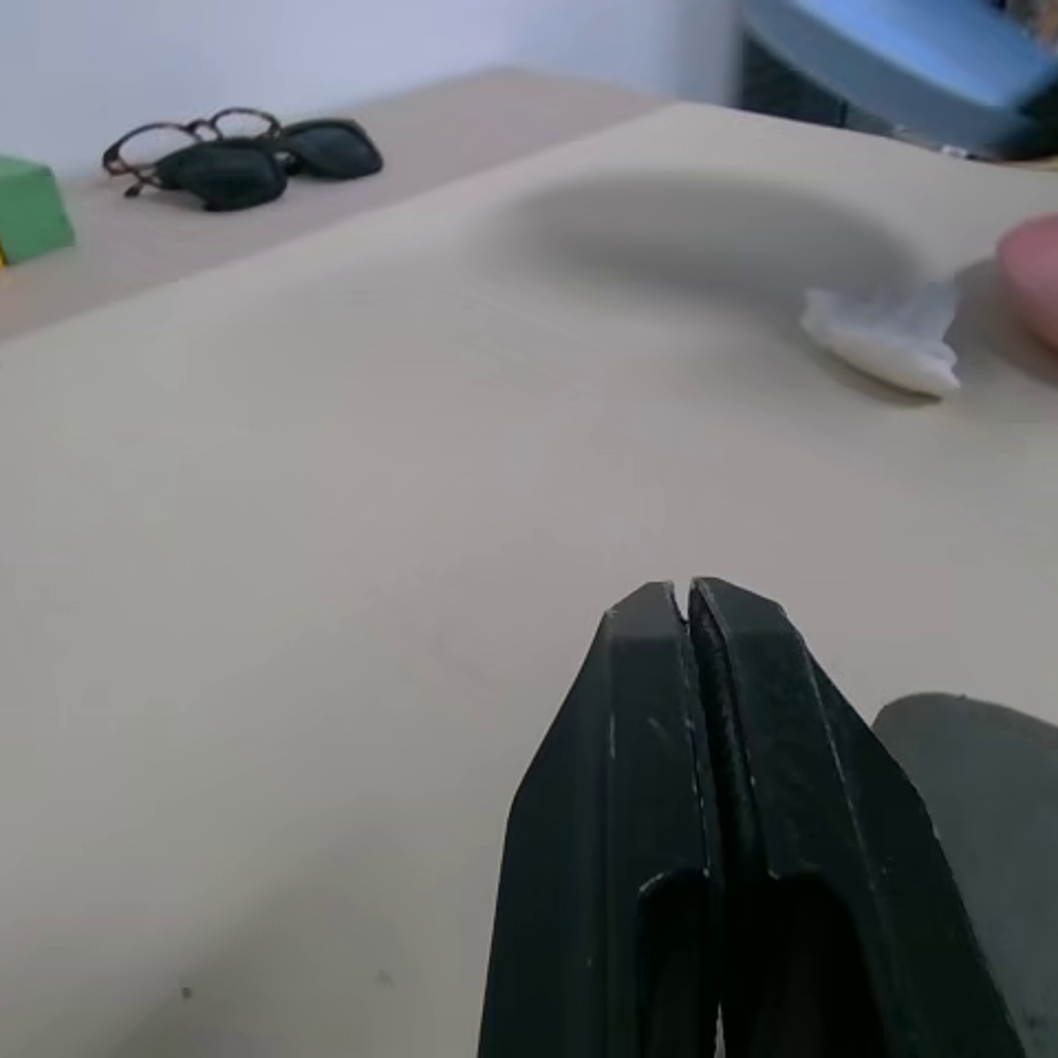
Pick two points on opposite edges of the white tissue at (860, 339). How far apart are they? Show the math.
Actual size ≈ 5.1 cm
Edges: (814, 339), (942, 339)
Size in pixels = 942 − 814 = 128 px
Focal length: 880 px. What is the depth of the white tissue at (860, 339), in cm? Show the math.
Distance from the camera = focal length × actual size / size in pixels = 880 × 5.1 / 128 = 35.1 cm
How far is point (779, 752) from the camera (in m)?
0.07
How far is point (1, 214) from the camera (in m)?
0.42
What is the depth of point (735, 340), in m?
0.37
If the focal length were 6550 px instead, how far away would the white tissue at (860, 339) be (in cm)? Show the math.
Distance from the camera = focal length × actual size / size in pixels = 6550 × 5.1 / 128 = 261.0 cm
